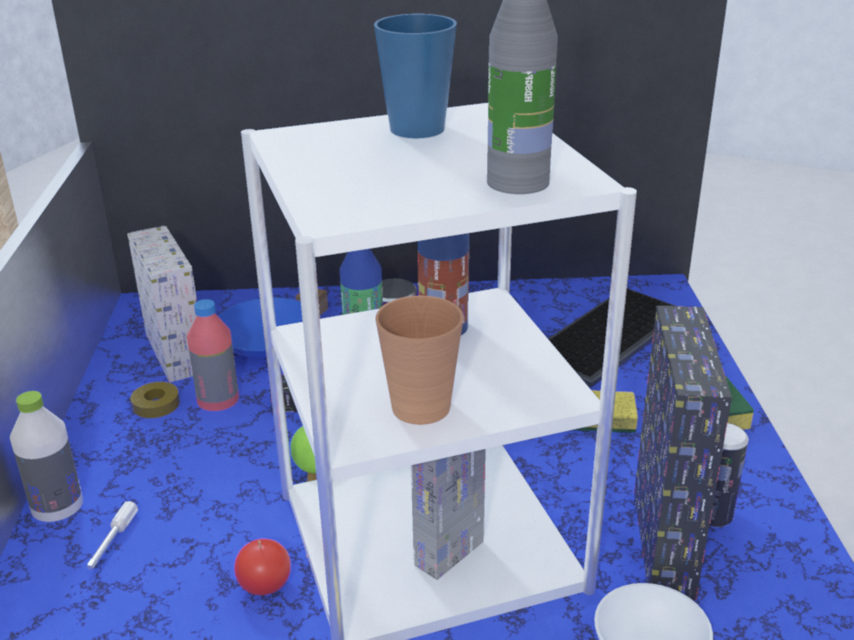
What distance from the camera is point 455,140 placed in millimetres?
1035

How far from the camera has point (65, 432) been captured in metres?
1.264

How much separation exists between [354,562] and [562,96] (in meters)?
0.896

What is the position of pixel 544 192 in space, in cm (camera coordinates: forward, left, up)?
(91.2, -10.9, 11.9)

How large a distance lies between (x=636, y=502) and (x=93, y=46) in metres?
1.115

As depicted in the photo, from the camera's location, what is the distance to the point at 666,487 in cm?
107.7

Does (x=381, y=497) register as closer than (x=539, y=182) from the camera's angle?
No

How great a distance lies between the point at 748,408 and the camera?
1.428 metres

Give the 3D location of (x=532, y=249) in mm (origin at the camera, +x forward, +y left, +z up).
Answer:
(1826, -197, 132)

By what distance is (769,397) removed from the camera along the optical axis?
2.710 m

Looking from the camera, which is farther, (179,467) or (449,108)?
(179,467)

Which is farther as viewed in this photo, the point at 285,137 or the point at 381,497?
the point at 381,497

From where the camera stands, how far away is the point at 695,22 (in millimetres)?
1627

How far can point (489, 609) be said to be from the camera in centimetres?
113.3

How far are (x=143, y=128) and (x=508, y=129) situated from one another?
0.983m

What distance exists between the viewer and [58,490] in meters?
1.273

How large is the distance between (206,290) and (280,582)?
2.660 feet
